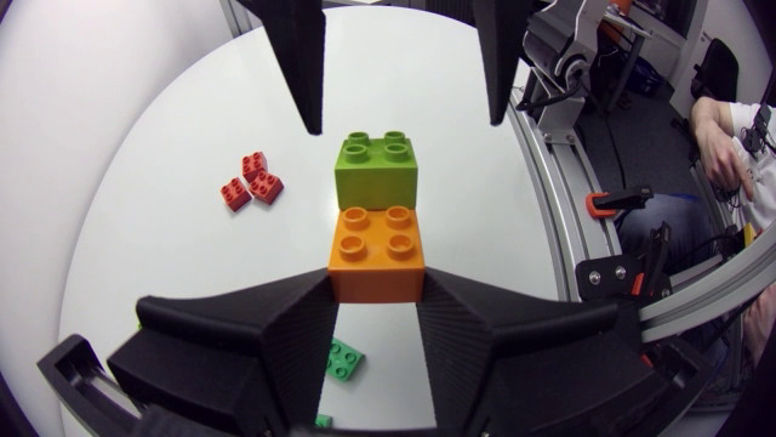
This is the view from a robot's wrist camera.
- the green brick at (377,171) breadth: 1.2 inches
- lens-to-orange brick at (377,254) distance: 3.6 inches
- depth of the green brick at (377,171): 4.1 inches
